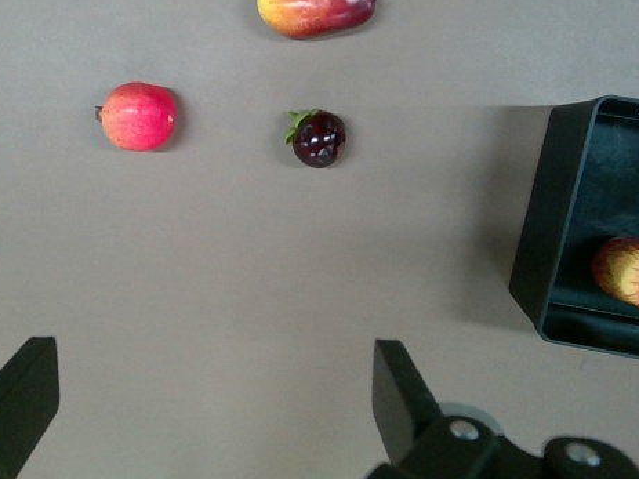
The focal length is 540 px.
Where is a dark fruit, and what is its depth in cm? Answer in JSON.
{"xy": [316, 134], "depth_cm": 56.2}
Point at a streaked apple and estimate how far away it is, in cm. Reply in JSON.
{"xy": [635, 269], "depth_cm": 53.8}
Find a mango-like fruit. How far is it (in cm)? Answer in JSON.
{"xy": [325, 0], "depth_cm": 54.1}
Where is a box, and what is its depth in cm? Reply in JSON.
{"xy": [610, 173], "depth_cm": 59.1}
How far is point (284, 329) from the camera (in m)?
0.646
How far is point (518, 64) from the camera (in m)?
0.585
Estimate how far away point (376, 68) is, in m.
0.598
